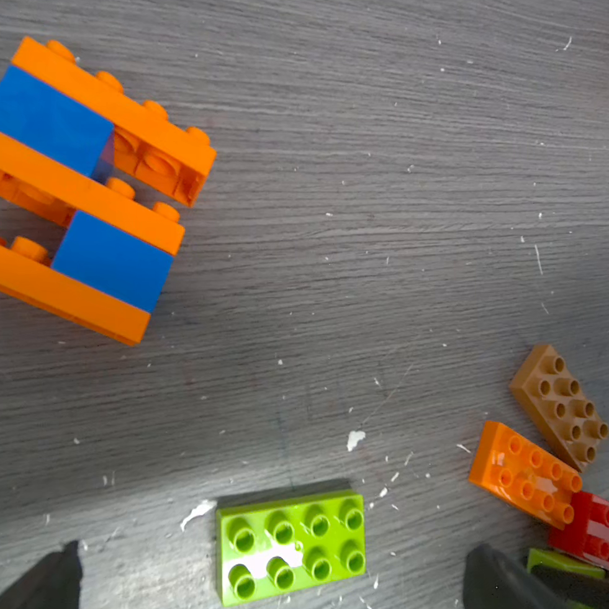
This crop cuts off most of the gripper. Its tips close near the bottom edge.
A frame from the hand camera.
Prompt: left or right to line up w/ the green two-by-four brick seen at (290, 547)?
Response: right

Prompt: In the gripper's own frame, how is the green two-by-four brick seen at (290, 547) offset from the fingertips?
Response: right 11 millimetres / down 55 millimetres / forward 52 millimetres

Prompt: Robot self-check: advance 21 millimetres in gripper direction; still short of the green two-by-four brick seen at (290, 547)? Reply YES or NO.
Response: YES

